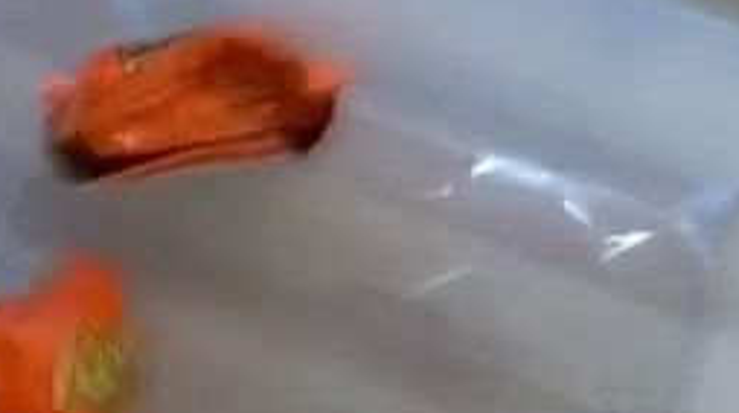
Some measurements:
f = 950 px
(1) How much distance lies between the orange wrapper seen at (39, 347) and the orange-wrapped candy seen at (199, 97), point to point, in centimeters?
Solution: 6.9
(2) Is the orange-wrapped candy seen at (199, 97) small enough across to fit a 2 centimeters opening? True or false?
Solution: False.
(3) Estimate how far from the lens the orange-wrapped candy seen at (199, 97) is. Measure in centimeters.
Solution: 21.4
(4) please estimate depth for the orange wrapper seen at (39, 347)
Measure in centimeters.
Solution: 18.5
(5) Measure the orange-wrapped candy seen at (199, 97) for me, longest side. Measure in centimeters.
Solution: 6.5
